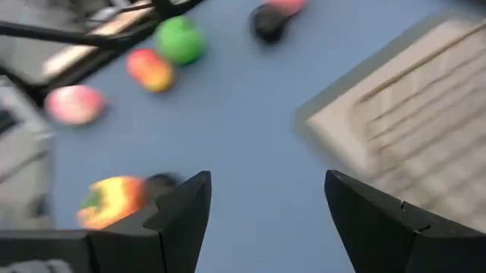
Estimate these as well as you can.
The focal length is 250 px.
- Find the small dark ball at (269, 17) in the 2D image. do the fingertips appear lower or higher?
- Lower.
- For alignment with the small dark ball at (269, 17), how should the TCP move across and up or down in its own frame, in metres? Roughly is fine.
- 0.03m right and 0.10m up.
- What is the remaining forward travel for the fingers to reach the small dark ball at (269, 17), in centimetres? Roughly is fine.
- 35cm.
